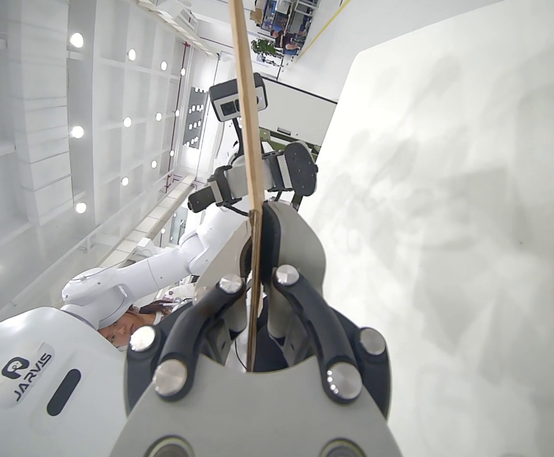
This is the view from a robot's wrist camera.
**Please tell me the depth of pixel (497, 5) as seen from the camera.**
7.2 inches

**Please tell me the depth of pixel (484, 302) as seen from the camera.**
6.9 inches

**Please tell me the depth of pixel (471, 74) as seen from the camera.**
8.4 inches

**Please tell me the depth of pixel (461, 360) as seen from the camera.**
7.2 inches

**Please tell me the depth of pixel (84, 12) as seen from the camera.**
126.1 inches

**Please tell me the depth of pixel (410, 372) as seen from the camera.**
9.0 inches

